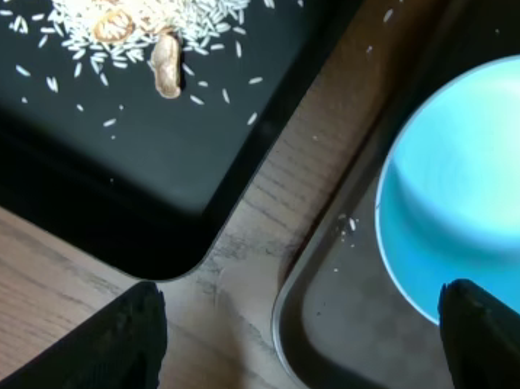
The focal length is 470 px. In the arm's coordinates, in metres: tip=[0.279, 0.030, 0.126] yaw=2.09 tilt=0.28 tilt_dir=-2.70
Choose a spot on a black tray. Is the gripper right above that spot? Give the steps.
Black tray: pixel (5, 182)
Spot straight below the gripper: (290, 158)
Offset right in the picture: about -0.124 m
Offset up in the picture: about -0.005 m
Picture right, in the arm's axes = (cos(yaw), sin(yaw)) = (cos(2.09), sin(2.09)) = (-0.496, 0.868)
Picture up, in the arm's axes = (-sin(yaw), cos(yaw)) = (-0.868, -0.496)
Move = offset right * picture right + offset up * picture up = -0.124 * (-0.496, 0.868) + (-0.005) * (-0.868, -0.496) = (0.066, -0.105) m
Target = tip + move = (0.279, 0.030) + (0.066, -0.105) = (0.345, -0.075) m
Distance to move = sqrt(0.066^2 + (-0.105)^2) = 0.124 m
Lined up (within 0.02 m)? 0.124 >= 0.02, so no
